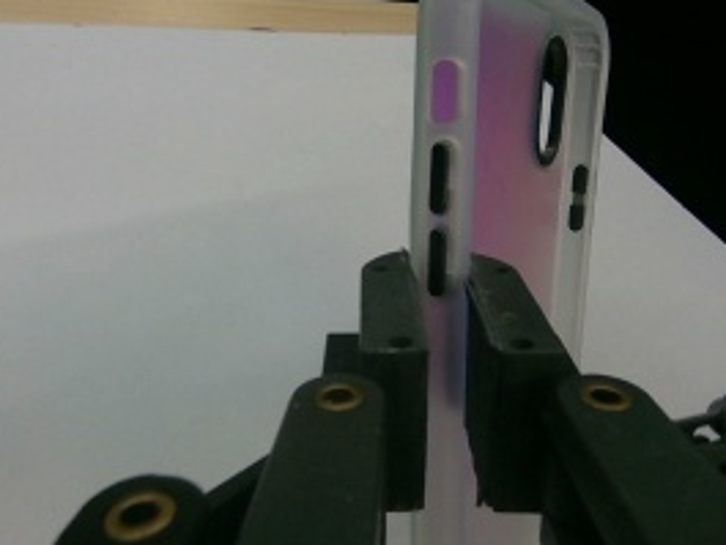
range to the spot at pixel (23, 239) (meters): 0.25
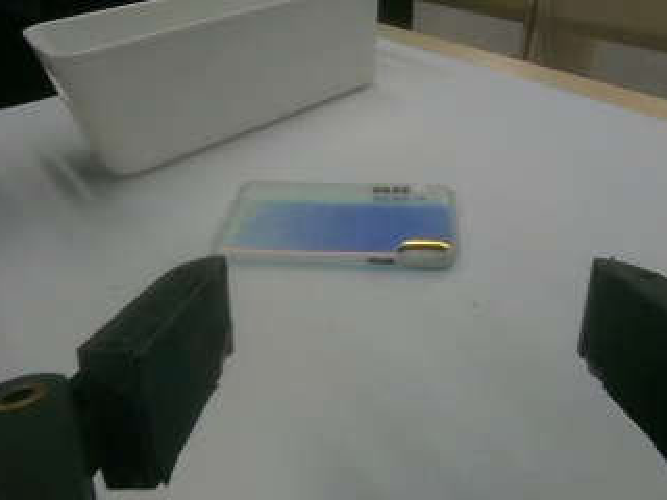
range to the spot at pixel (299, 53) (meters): 0.38
